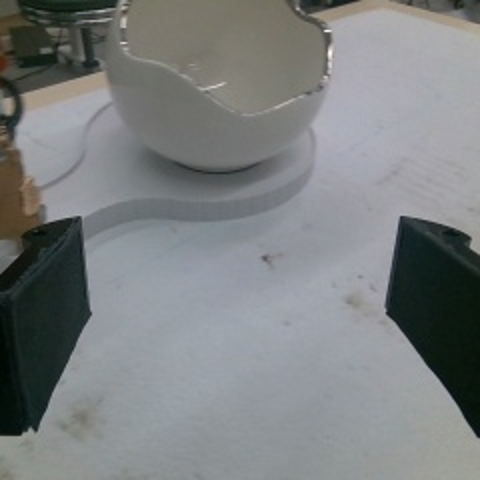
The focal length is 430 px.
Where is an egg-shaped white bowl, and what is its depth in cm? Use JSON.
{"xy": [219, 65], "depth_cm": 31.0}
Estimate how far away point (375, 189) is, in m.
0.296
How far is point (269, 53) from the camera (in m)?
0.294
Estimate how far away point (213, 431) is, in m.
0.172
